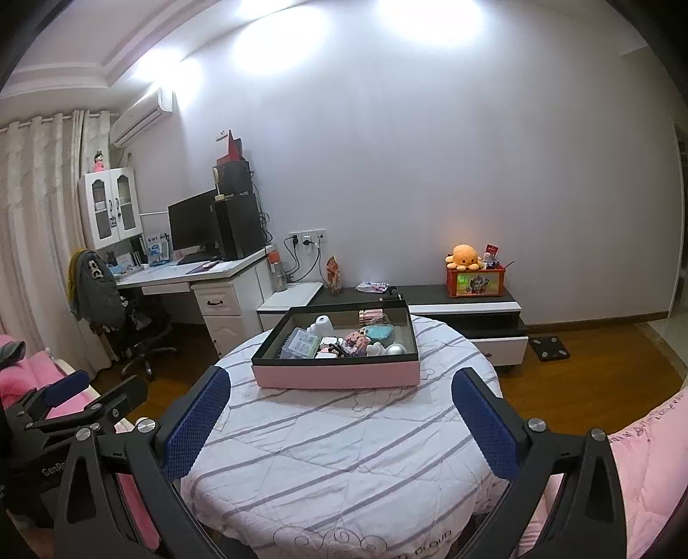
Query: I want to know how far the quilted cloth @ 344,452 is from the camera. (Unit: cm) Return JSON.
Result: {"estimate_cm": 30.9}
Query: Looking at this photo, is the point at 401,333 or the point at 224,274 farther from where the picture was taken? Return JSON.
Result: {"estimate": "point at 224,274"}
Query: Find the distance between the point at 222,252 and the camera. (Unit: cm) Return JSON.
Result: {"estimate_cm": 146.3}
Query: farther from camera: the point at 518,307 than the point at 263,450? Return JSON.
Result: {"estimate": true}
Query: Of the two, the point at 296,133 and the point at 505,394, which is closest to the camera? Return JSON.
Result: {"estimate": "point at 505,394"}
